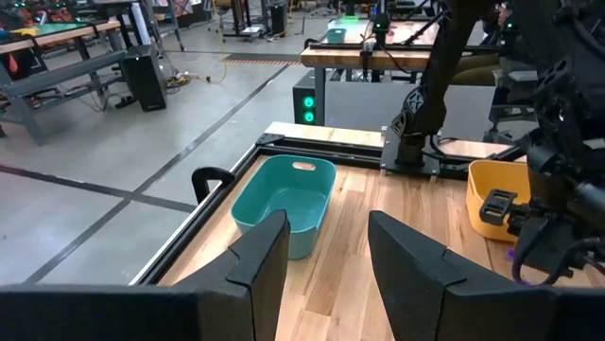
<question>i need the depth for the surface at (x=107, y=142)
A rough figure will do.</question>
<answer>284 cm</answer>
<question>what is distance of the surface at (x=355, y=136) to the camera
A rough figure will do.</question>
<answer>83 cm</answer>
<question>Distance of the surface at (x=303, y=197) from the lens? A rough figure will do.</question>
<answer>63 cm</answer>
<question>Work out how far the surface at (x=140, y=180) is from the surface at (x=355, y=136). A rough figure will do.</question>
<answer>202 cm</answer>
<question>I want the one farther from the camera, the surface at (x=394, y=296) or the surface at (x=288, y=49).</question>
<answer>The surface at (x=288, y=49)</answer>
